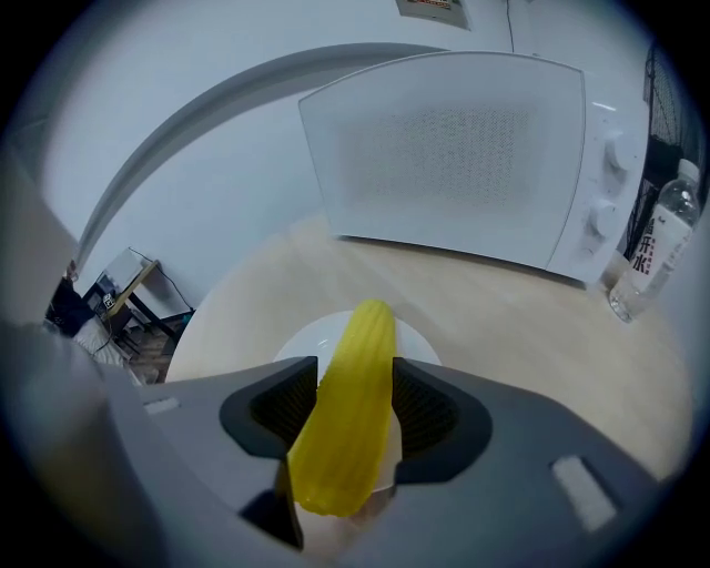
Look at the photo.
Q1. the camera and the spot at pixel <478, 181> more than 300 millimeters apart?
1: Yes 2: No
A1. 2

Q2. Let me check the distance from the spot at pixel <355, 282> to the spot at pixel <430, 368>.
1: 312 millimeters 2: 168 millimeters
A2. 2

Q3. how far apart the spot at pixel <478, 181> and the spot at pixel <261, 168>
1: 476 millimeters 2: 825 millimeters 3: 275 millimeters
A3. 2

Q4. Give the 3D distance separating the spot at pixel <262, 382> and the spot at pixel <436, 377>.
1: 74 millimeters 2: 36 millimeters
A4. 1

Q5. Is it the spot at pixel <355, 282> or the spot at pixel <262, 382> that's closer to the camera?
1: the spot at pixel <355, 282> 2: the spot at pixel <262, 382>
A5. 2

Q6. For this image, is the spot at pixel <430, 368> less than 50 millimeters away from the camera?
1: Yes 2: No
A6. 2

